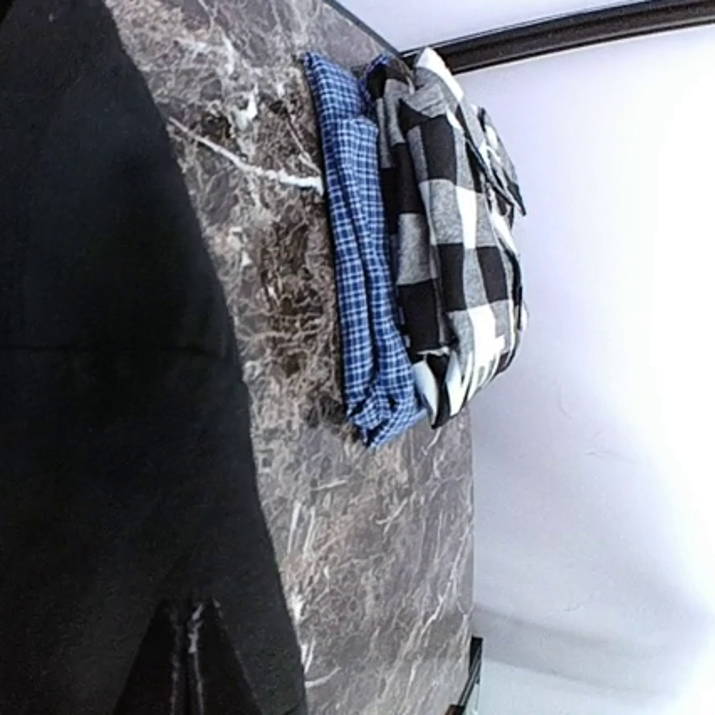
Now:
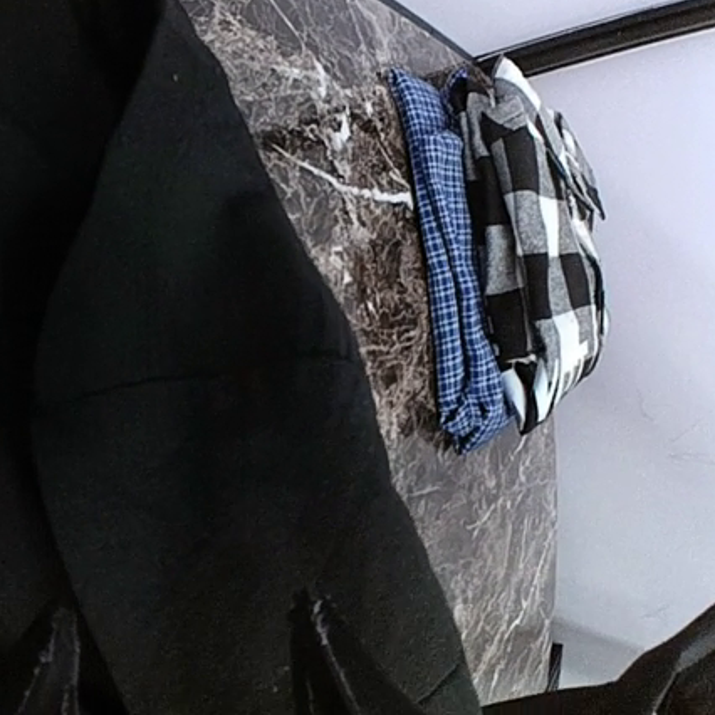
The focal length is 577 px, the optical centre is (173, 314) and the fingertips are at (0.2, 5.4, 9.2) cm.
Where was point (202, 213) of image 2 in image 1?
[80, 169]
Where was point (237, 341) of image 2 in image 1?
[111, 318]
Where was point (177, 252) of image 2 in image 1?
[46, 208]
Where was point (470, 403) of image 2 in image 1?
[379, 395]
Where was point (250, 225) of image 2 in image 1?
[139, 187]
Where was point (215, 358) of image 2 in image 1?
[87, 335]
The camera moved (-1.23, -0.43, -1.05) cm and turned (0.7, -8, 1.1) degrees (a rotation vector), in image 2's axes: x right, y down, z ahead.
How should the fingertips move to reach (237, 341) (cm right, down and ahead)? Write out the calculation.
Match in image 1: (111, 318)
Lens distortion: small
With the camera's turn undone = (111, 318) rotated by (-0.7, 8, -1.1) degrees = (192, 325)
Parallax in x = 192 - 237 = -45 px
Pixels from centre = 192 - 173 = 19 px
Depth = (focal length * move right - pixels from centre * move ahead) / parallax = (577 * (-1.23) - 19 * (-1.05)) / (-45) = (-709.71 - (-19.95)) / (-45) = -689.76 / (-45) = 15.3 cm
Right of the camera = (x - centre x) * depth / focal length = (237 - 173) * 15.3 / 577 = 1.7 cm
Down from the camera = (y - centre y) * depth / focal length = (341 - 314) * 15.3 / 577 = 0.7 cm
Offset = (right, down, depth) - fingertips = (1.7, 0.7, 15.3) - (0.2, 5.4, 9.2) = (1.5, -4.7, 6.1) cm
Would the fingertips close on that exact spot? no
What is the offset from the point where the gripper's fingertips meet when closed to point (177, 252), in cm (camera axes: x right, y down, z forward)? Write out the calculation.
Match in image 1: (46, 208)
Lens distortion: small
With the camera's turn undone = (46, 208) rotated by (-0.7, 8, -1.1) degrees = (127, 219)
Parallax in x = 127 - 177 = -50 px
Pixels from centre = 127 - 173 = -46 px
Depth = (focal length * move right - pixels from centre * move ahead) / parallax = (577 * (-1.23) - (-46) * (-1.05)) / (-50) = (-709.71 - 48.3) / (-50) = -758.01 / (-50) = 15.2 cm
Right of the camera = (x - centre x) * depth / focal length = (177 - 173) * 15.2 / 577 = 0.1 cm
Down from the camera = (y - centre y) * depth / focal length = (252 - 314) * 15.2 / 577 = -1.6 cm
Offset = (right, down, depth) - fingertips = (0.1, -1.6, 15.2) - (0.2, 5.4, 9.2) = (-0.1, -7.0, 6.0) cm
Would the fingertips close on that exact spot? no
